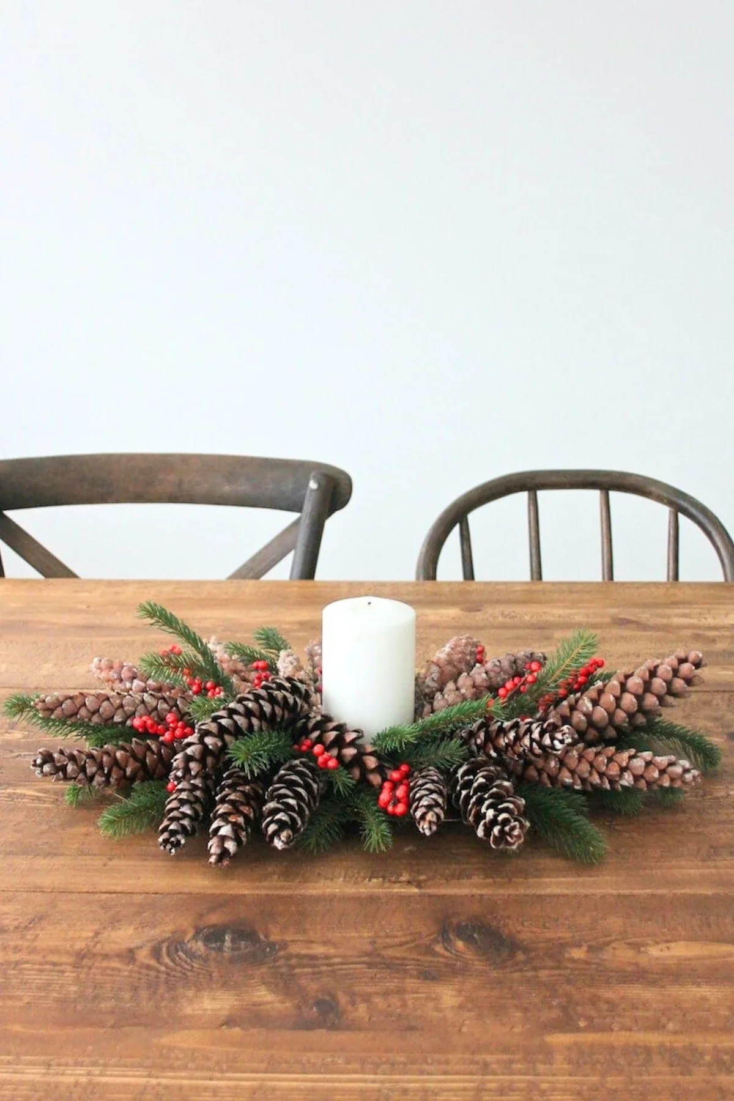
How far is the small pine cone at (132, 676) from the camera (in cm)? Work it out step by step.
Endpoints: (89, 667), (187, 693)
True span: about 7.0 cm
Apparent span = sqrt((187 - 89)^2 + (693 - 667)^2) = 101 px
Focal length: about 990 px
Distance = focal length * true span / apparent span = 990 * 7.0 / 101 = 68.6 cm
